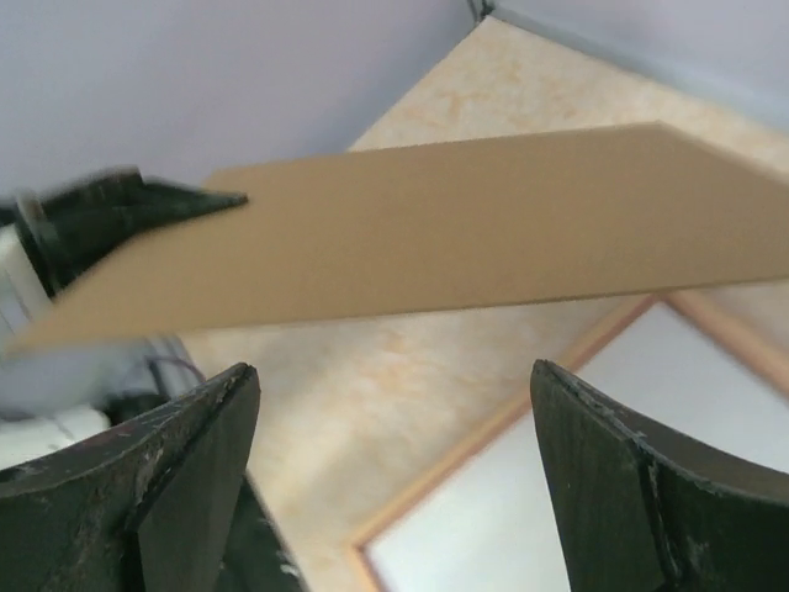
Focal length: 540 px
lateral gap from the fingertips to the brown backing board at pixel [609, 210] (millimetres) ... right 108
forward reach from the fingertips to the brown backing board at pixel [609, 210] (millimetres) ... 131
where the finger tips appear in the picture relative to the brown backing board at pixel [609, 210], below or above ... below
